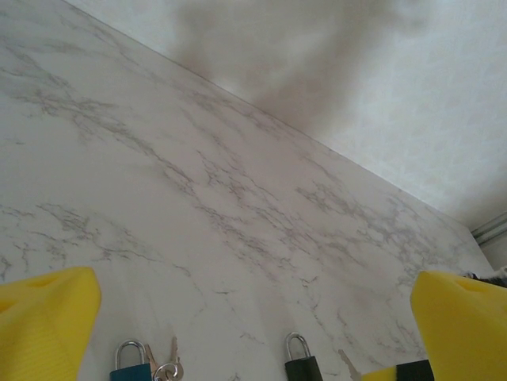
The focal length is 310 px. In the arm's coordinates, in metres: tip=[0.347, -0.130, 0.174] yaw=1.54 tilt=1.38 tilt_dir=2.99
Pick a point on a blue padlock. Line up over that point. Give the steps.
Blue padlock: pixel (131, 365)
Spot straight below the gripper: below the picture
Error right in the picture ~ 0.003 m
Error up in the picture ~ 0.020 m
Picture right, in the arm's axes = (cos(yaw), sin(yaw)) = (cos(1.54), sin(1.54)) = (0.031, 1.000)
Picture up, in the arm's axes = (-sin(yaw), cos(yaw)) = (-1.000, 0.031)
Move = error right * picture right + error up * picture up = 0.003 * (0.031, 1.000) + 0.020 * (-1.000, 0.031) = (-0.020, 0.004) m
Target = tip + move = (0.347, -0.130) + (-0.020, 0.004) = (0.327, -0.126) m
Length of the move = sqrt((-0.020)**2 + 0.004**2) = 0.02040 m
Lined up to begin with (within 0.02 m)? 0.02040 >= 0.02, so no
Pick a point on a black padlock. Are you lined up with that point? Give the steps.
Black padlock: pixel (301, 363)
Spot straight below the gripper: below the picture
Error right in the picture ~ 0.141 m
Error up in the picture ~ 0.044 m
Picture right, in the arm's axes = (cos(yaw), sin(yaw)) = (cos(1.54), sin(1.54)) = (0.031, 1.000)
Picture up, in the arm's axes = (-sin(yaw), cos(yaw)) = (-1.000, 0.031)
Move = error right * picture right + error up * picture up = 0.141 * (0.031, 1.000) + 0.044 * (-1.000, 0.031) = (-0.040, 0.142) m
Target = tip + move = (0.347, -0.130) + (-0.040, 0.142) = (0.307, 0.012) m
Length of the move = sqrt((-0.040)**2 + 0.142**2) = 0.148 m
Lined up (within 0.02 m)? 0.148 >= 0.02, so no
